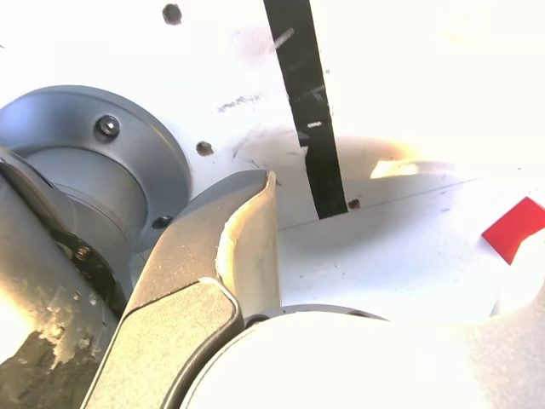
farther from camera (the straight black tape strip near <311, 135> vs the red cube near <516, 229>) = the red cube
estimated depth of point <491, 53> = 17 cm
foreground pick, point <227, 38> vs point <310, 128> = point <227, 38>
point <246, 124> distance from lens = 18 cm
